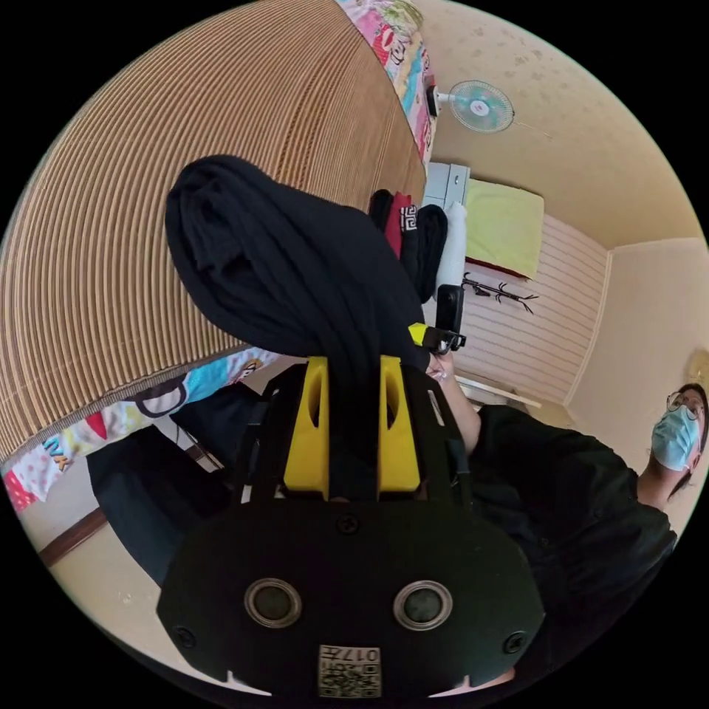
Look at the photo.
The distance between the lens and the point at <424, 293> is 81.6 centimetres.
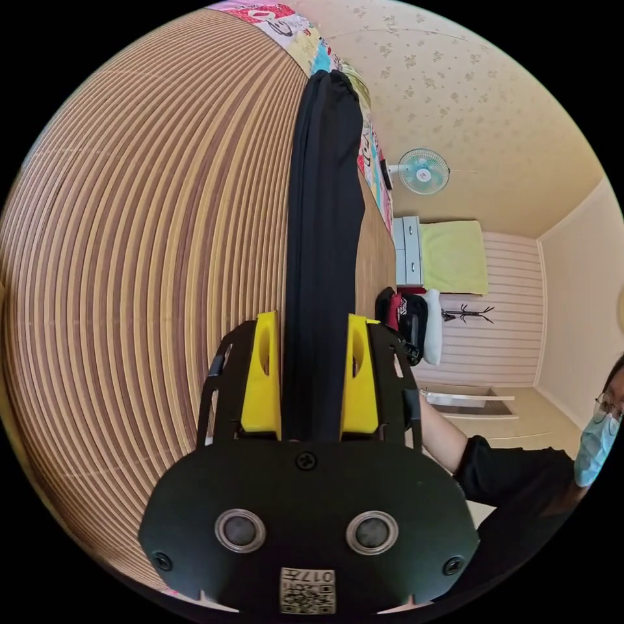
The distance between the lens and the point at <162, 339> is 12.7 centimetres.
